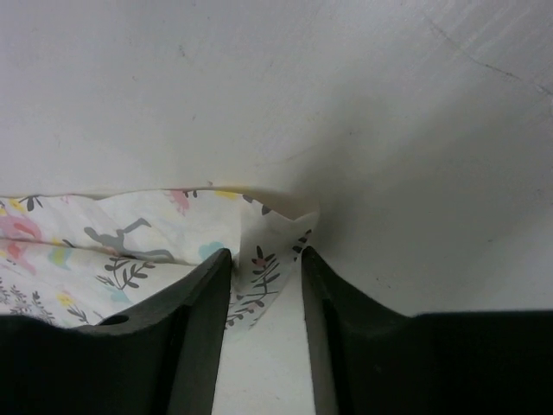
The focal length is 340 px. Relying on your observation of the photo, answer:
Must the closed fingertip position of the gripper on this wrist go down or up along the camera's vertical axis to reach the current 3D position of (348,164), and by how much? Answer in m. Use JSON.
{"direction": "up", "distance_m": 0.035}

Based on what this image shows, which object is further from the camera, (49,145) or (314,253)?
(49,145)

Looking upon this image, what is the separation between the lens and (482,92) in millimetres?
88

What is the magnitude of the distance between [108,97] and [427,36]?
0.398 ft

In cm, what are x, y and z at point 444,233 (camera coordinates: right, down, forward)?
(5.7, 0.8, 11.7)

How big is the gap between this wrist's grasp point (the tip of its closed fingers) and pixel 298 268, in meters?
0.017

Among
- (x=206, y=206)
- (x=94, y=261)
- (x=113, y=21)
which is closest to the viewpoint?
(x=113, y=21)

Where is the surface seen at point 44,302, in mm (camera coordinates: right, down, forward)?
(-228, 90, 330)

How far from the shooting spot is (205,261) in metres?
0.125

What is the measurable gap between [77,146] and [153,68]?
73mm

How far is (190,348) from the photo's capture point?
0.080 metres

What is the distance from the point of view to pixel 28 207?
0.229 metres

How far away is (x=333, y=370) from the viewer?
0.065 m

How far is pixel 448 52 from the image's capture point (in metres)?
0.086

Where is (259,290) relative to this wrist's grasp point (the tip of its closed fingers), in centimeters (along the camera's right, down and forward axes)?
(-0.4, 1.9, 1.6)

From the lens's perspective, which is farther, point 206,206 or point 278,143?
point 206,206

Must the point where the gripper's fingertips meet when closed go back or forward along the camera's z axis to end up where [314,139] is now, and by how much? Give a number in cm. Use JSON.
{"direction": "back", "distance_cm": 3.4}

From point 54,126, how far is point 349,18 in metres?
0.150

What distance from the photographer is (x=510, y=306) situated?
0.406ft

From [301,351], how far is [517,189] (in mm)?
143

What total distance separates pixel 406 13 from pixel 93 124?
13.6 centimetres

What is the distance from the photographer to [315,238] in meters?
0.141

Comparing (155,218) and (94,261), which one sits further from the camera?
(94,261)

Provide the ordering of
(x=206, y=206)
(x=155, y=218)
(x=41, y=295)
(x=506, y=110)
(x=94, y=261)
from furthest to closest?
(x=41, y=295), (x=94, y=261), (x=155, y=218), (x=206, y=206), (x=506, y=110)

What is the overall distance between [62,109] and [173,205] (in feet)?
0.219

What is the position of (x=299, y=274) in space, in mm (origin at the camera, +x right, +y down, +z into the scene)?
(10, 29, 156)

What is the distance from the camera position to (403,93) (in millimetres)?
96
